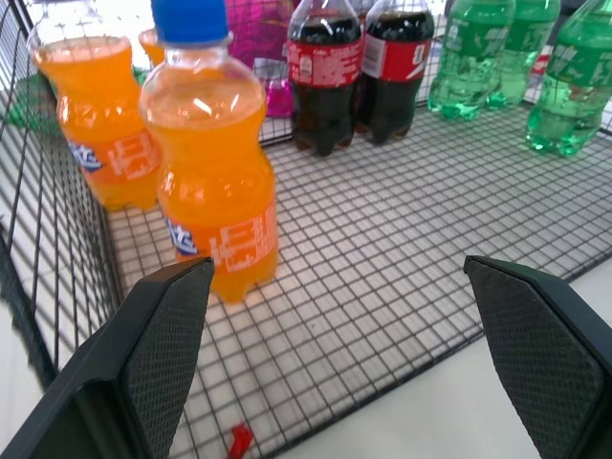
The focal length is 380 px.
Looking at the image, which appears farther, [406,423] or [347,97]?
[347,97]

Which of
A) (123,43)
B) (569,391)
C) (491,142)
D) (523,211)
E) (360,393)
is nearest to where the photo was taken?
(569,391)

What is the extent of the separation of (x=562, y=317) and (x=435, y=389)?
14.4 cm

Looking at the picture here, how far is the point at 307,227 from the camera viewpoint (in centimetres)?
28.6

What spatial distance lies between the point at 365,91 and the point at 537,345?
307 millimetres

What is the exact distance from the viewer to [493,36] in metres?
0.35

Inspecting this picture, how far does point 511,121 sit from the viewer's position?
0.43 m

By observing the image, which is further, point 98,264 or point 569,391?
point 98,264

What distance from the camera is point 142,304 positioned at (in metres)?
0.07

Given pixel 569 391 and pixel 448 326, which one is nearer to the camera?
pixel 569 391

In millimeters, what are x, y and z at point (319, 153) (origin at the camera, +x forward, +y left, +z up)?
(348, -14, 72)

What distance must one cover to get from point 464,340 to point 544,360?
0.16m

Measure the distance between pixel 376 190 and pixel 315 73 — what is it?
0.353ft

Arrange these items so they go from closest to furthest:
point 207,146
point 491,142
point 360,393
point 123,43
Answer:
point 207,146 < point 360,393 < point 123,43 < point 491,142

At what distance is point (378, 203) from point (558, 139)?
0.20m

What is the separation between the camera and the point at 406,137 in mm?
394

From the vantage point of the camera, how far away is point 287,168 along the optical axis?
1.128 ft

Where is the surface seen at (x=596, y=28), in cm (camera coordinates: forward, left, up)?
(30.3, -23.6, 16.6)

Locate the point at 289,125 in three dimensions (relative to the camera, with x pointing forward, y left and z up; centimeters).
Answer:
(39.2, 1.6, 11.0)

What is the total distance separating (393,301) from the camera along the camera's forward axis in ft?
0.77

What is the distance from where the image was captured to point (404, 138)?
39.2 centimetres

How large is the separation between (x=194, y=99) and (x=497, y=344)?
138 mm

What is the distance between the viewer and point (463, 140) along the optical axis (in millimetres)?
394
